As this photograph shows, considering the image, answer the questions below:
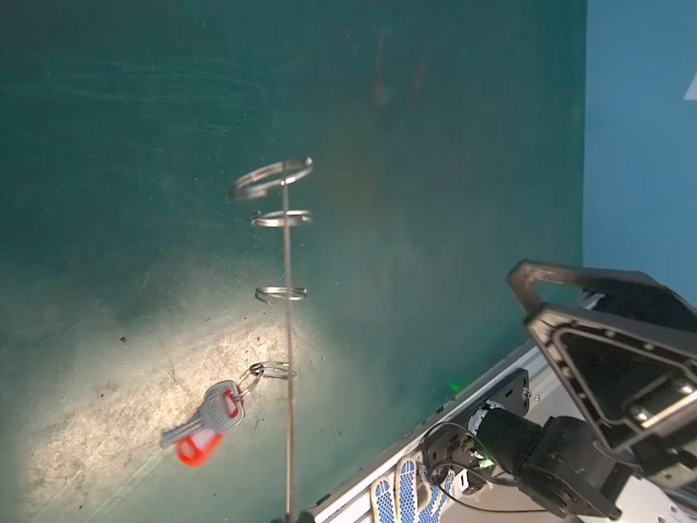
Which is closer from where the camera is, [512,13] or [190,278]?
[190,278]

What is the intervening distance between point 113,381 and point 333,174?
9.00 inches

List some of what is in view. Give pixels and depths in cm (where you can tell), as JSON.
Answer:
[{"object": "wire ring", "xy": [270, 369]}, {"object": "key", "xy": [220, 411], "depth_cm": 28.9}]

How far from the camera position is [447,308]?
0.454m

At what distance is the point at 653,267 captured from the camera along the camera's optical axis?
1.971 ft

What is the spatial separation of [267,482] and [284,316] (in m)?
0.144

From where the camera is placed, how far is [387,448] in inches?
16.61

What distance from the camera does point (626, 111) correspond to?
56.5 centimetres

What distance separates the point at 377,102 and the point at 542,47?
25.1 centimetres

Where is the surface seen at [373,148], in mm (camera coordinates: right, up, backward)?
(18, 90, -362)

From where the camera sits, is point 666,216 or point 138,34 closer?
point 138,34

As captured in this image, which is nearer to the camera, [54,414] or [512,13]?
[54,414]

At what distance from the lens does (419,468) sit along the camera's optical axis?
0.449 metres

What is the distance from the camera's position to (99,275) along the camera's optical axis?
228mm

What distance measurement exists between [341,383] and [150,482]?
0.185 m

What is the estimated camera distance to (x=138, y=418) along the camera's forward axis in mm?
249

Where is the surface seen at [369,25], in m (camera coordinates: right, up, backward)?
(0.012, 0.177, -0.346)

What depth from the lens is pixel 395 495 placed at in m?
0.429
